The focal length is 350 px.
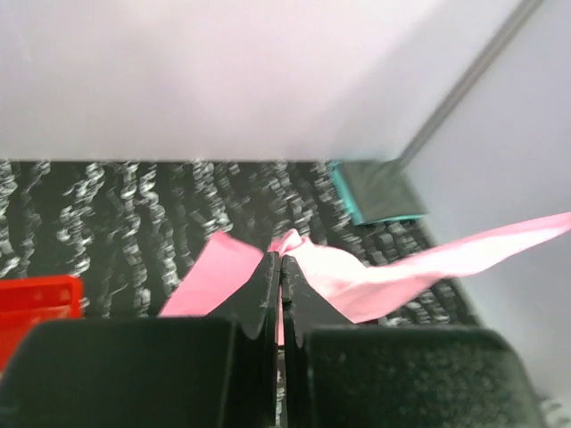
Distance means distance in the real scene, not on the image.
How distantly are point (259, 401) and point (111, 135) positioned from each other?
783mm

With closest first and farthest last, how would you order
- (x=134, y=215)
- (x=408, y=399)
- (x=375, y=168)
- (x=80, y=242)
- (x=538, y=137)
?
(x=408, y=399), (x=80, y=242), (x=134, y=215), (x=538, y=137), (x=375, y=168)

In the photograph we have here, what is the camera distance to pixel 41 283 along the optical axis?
511 millimetres

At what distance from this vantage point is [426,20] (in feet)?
2.397

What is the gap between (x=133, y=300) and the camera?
0.617 meters

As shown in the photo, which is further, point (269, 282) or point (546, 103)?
point (546, 103)

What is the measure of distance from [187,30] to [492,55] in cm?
71.7

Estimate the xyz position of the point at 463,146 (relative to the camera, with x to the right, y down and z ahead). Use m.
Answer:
(0.481, -0.193, 0.941)

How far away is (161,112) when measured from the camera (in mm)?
718

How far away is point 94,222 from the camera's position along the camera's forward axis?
0.680 metres

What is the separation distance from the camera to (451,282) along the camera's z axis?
0.899 meters

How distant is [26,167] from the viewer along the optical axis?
2.307 feet

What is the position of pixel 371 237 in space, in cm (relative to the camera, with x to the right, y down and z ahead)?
(22.0, 5.3, 90.3)

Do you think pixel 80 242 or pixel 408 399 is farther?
pixel 80 242

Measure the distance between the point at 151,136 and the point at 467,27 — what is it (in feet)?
2.468

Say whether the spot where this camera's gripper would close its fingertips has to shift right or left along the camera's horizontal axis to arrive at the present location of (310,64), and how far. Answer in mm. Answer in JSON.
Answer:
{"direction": "right", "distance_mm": 53}

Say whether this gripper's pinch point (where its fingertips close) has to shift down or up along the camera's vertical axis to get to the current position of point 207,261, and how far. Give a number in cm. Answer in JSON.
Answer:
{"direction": "down", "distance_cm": 7.1}

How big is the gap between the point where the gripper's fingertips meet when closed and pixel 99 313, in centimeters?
56.0

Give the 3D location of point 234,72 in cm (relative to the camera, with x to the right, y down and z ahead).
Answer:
(-10.5, -28.9, 69.2)

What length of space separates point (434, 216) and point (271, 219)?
512 millimetres

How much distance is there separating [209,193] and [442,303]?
24.52 inches

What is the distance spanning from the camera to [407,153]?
1106 millimetres

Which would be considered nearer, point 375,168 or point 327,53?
point 327,53

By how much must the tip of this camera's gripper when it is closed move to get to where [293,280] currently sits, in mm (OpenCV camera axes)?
(4, 0, -41)

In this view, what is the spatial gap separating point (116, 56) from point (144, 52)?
1.83 inches

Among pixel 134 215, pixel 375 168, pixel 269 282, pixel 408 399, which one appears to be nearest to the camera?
pixel 408 399

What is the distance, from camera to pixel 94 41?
1.840 ft
